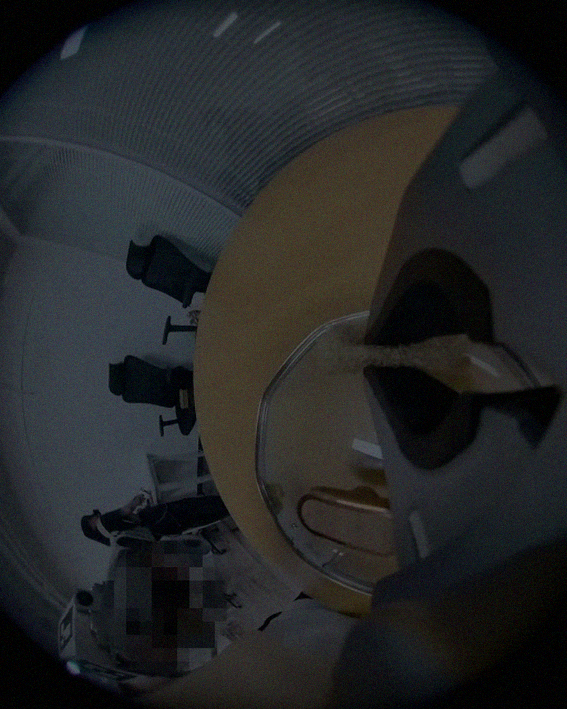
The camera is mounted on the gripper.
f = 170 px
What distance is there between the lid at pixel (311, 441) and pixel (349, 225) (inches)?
~11.2 inches
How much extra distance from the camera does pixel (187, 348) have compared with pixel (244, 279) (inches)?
Roughly 57.3 inches.
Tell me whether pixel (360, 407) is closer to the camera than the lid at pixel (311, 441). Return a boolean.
true
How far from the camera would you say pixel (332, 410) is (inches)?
I'd estimate 6.6 inches.
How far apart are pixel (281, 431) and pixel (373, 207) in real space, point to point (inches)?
Best guess: 12.9 inches.
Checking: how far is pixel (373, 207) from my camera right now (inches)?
Somewhere near 6.6 inches.
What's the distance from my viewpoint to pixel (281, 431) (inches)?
Pixel (281, 431) sits about 8.1 inches away.
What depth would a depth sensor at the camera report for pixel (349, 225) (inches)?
7.6 inches from the camera.
